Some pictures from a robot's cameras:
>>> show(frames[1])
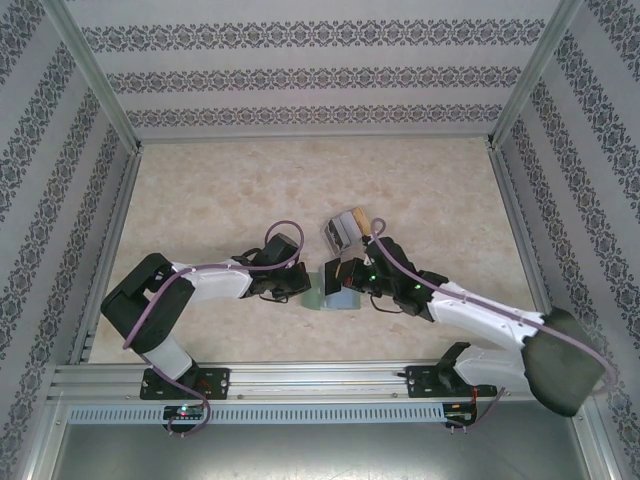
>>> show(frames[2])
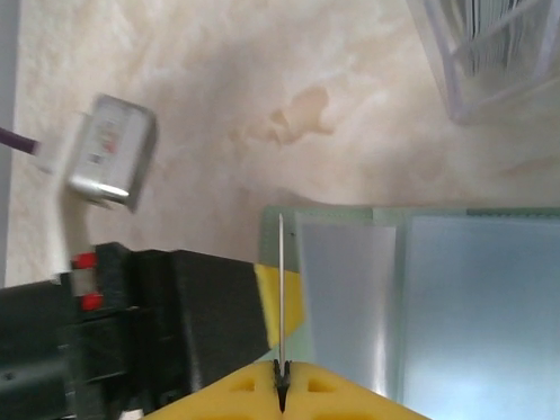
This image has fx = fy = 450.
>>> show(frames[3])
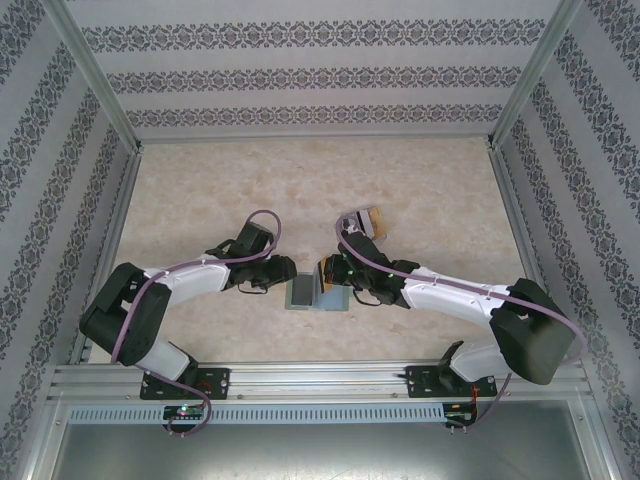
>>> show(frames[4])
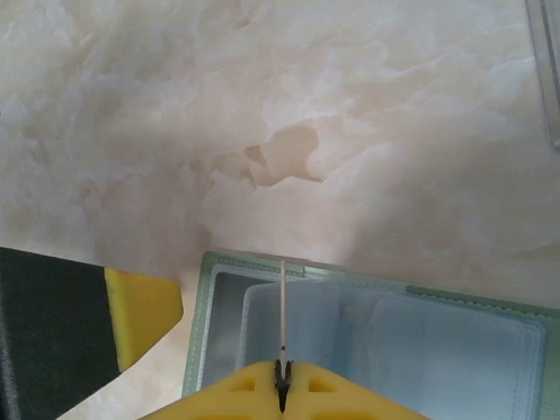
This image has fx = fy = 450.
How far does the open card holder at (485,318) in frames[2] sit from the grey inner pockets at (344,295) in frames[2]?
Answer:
About 63 mm apart.
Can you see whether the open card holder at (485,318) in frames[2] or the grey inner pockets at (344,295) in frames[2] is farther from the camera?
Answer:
The more distant is the grey inner pockets.
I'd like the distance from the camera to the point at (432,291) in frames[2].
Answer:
I'd estimate 175 mm.
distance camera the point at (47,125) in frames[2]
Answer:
501 mm.
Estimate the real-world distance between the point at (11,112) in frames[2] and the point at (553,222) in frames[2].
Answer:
Around 690 mm.
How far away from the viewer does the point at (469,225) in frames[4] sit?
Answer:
Estimated at 156 mm.
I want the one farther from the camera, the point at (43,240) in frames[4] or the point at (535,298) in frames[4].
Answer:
The point at (43,240) in frames[4] is the farther one.
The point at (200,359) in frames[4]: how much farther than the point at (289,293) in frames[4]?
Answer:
The point at (200,359) in frames[4] is 32 mm farther back.
